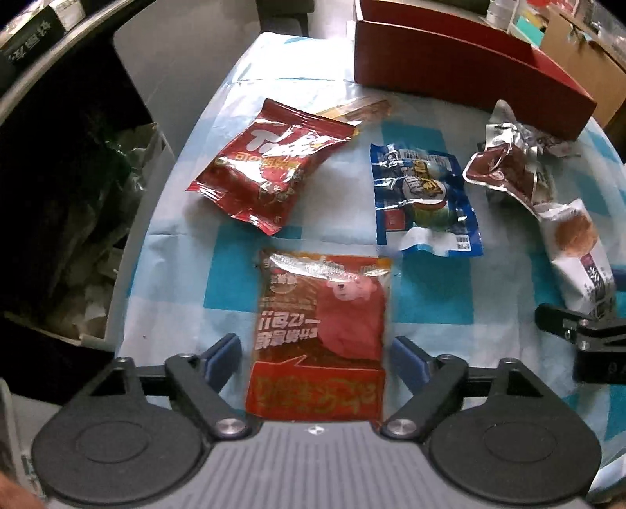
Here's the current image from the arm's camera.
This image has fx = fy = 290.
1. From where this photo was taken, how far away is the surface at (521, 247)? No need to be exact.
roughly 18 centimetres
2. From where this photo was taken, how far away is the surface at (414, 293)? No need to be exact.
roughly 16 centimetres
3. From where this photo was taken, how far away is the surface at (522, 160)? No need to be exact.
roughly 16 centimetres
4. From where this photo was taken, how far away is the surface at (239, 198)? No need to be exact.
roughly 18 centimetres
